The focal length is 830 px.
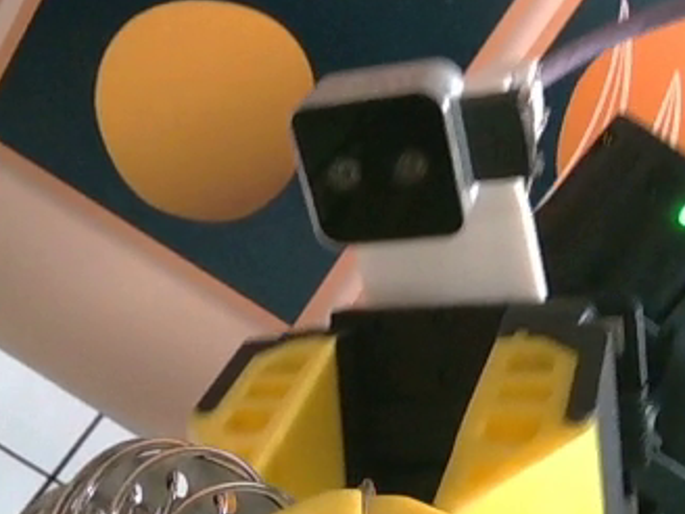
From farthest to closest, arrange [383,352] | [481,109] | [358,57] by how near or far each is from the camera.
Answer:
[358,57] > [383,352] > [481,109]

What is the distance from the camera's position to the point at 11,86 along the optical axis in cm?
66.3

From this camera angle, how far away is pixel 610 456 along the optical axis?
0.164 m

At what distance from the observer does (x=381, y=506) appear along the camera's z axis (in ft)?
0.284

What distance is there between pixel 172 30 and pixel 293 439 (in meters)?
0.526

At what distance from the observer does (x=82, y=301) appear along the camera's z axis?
708 mm

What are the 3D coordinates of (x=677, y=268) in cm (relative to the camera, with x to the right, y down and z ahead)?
(11.0, 0.4, 26.9)

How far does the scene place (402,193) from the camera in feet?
0.683

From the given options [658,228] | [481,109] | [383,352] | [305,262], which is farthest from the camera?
[305,262]

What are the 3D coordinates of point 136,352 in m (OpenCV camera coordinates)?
(-0.177, 0.082, 0.716)

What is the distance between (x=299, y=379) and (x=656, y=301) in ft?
0.460

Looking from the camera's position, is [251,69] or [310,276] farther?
[310,276]

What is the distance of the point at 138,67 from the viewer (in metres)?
0.652

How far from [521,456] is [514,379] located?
0.090ft

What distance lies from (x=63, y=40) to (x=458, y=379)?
541 millimetres

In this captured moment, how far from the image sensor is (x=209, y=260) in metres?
0.693

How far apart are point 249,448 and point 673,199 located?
16.7 centimetres

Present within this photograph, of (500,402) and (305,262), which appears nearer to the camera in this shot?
(500,402)

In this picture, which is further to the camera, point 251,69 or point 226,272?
point 226,272

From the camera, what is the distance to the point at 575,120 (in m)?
0.639

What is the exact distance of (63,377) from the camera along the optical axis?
0.722 meters

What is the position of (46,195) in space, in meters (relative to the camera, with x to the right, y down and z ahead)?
(-0.245, -0.051, 0.686)

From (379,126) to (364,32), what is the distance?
0.452m
